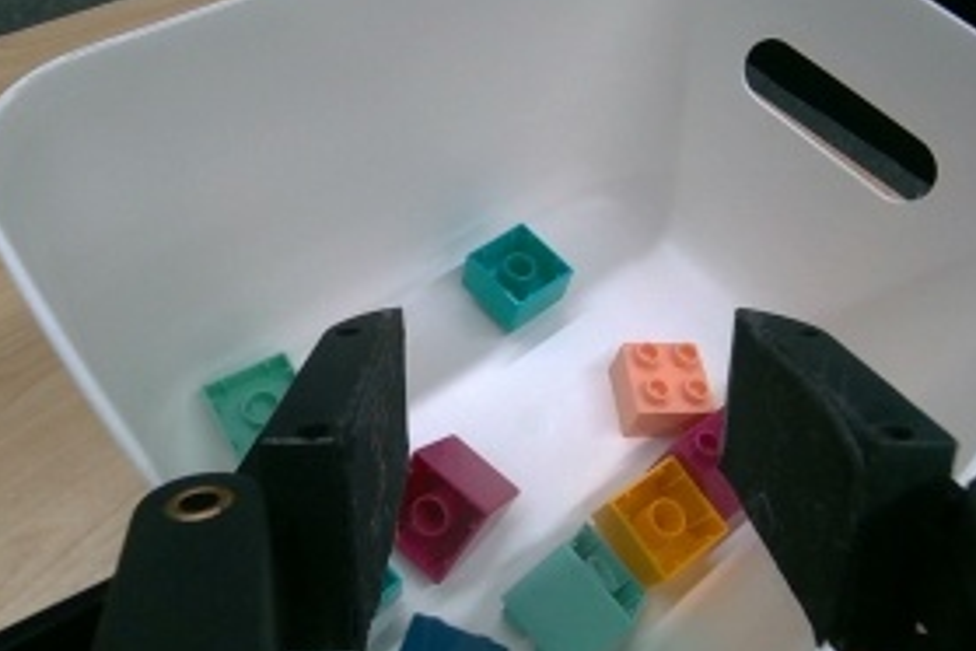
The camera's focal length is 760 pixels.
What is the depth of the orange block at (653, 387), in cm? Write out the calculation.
Actual size ≈ 3.3 cm
Edges: (617, 395), (703, 378)
Size in the image = √((703 - 617)² + (395 - 378)²) = 88 px
Distance = focal length · actual size / size in the image = 760 · 3.3 / 88 = 28.5 cm
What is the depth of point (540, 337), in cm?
31.4
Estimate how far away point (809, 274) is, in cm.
31.0
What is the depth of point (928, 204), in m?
0.262
